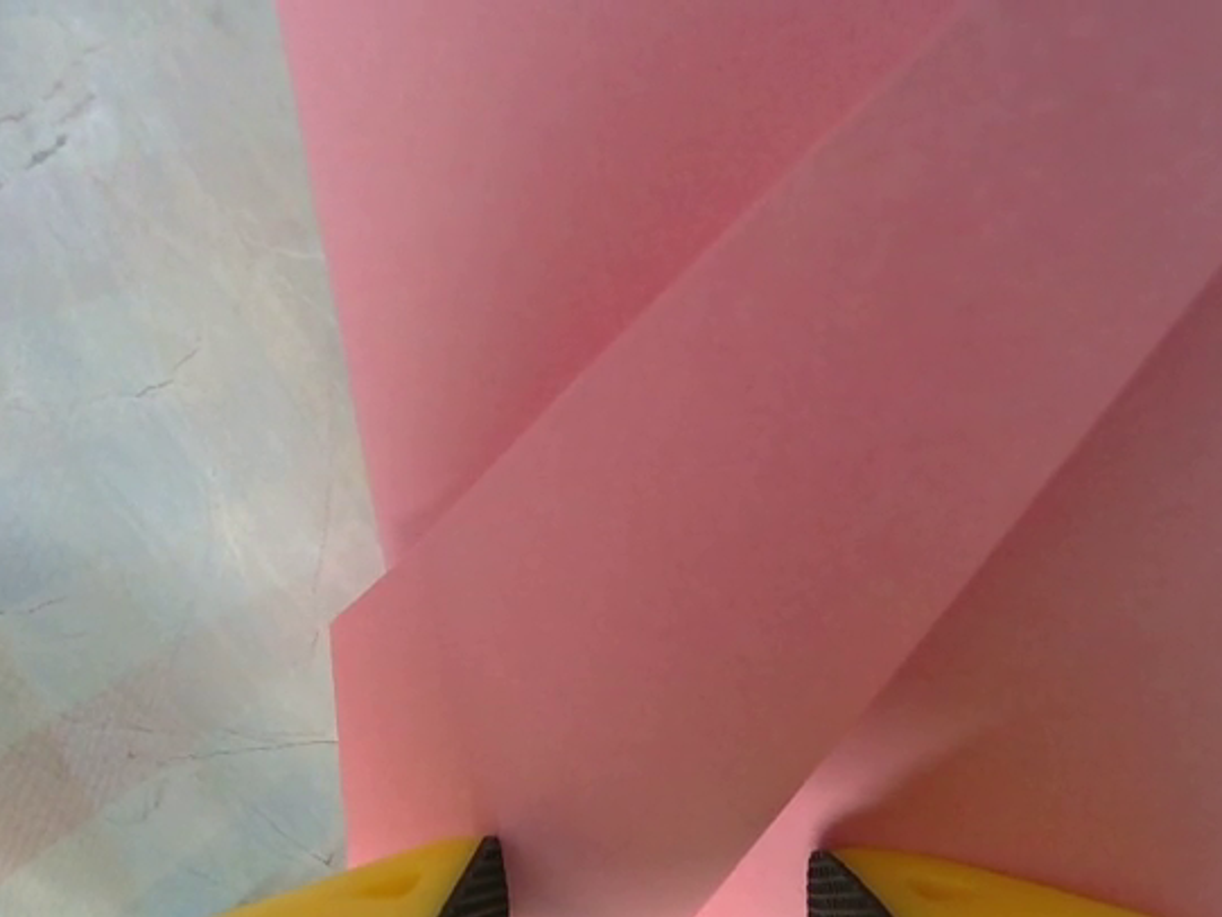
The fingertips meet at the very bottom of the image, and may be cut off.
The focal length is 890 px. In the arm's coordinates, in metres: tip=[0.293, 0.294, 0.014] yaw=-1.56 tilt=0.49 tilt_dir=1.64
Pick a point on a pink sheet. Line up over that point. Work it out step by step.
Pink sheet: pixel (845, 452)
Where the gripper would land: (667, 879)
Gap right in the image ≈ 0.016 m
Gap up in the image ≈ 0.051 m
Image right, in the arm's axes = (cos(yaw), sin(yaw)) = (cos(-1.56), sin(-1.56)) = (0.011, -1.000)
Image up, in the arm's axes = (-sin(yaw), cos(yaw)) = (1.000, 0.011)
Move = gap right · image right + gap up · image up = 0.016 · (0.011, -1.000) + 0.051 · (1.000, 0.011) = (0.051, -0.015) m
Target = tip + move = (0.293, 0.294) + (0.051, -0.015) = (0.344, 0.279) m
Distance to move = √(0.051² + (-0.015)²) = 0.053 m
Lined up before moving (within 0.02 m)? 0.053 ≥ 0.02, so no
